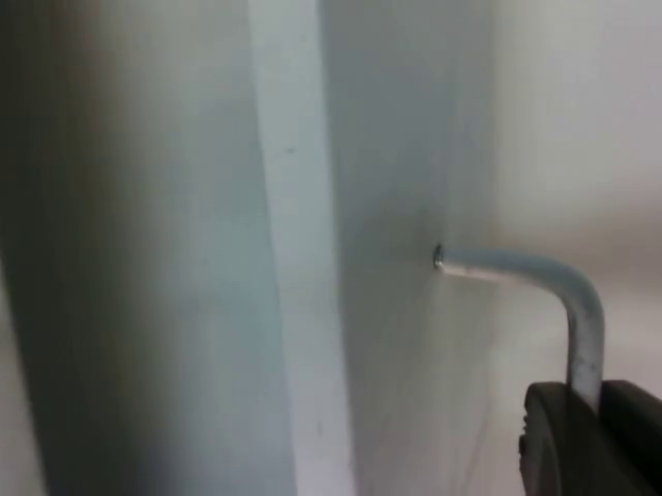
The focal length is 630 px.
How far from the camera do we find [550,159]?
0.157m

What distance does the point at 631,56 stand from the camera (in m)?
0.141

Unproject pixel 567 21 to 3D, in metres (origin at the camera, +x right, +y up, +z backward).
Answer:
(0.053, 0.054, -0.146)

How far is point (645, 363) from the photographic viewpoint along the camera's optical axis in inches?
6.18

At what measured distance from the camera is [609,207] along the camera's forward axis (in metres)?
0.152

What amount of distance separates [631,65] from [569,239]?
42 mm

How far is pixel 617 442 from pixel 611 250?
6.3 cm

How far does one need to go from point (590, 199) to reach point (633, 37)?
0.122 ft

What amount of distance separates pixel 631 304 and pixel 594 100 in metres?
0.050

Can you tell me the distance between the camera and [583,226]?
15.7 centimetres

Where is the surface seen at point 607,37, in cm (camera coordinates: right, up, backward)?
(6.1, 4.9, -14.2)

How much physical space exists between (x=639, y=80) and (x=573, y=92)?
14 millimetres

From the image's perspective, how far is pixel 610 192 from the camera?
0.151m

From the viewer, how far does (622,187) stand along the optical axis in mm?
150

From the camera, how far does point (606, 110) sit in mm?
147

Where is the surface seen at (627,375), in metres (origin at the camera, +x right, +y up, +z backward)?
(0.073, -0.029, -0.160)

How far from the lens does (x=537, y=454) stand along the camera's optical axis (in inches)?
4.43
